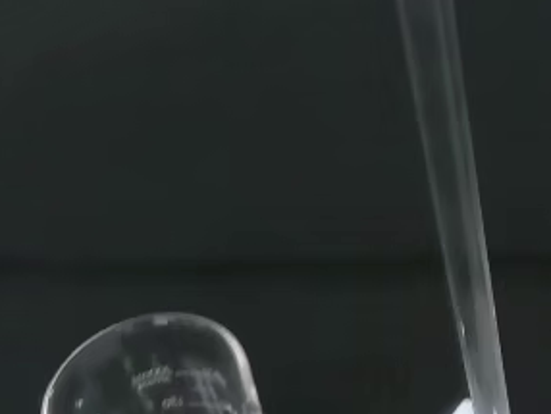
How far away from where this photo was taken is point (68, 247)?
0.573 meters

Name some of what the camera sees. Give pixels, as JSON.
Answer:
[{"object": "rod", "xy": [436, 118]}]

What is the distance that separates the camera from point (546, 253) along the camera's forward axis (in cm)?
51.0

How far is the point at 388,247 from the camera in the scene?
20.93 inches

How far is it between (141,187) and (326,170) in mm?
95

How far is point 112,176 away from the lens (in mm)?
610

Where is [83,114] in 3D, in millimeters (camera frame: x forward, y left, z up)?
(657, 108, 52)

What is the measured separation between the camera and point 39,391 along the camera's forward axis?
1.655ft

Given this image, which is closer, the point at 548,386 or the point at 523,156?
the point at 548,386

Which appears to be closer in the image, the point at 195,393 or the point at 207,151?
the point at 195,393

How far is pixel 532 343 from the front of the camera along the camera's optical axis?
475 millimetres

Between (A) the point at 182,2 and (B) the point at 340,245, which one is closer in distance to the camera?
(B) the point at 340,245

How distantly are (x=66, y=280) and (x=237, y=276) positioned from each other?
0.085 m

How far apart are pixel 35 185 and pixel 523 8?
0.278 meters

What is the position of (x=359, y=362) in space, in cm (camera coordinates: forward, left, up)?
(48.4, -3.4, -6.4)

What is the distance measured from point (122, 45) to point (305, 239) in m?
0.222

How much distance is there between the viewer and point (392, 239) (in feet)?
1.752

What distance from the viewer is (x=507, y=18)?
645mm
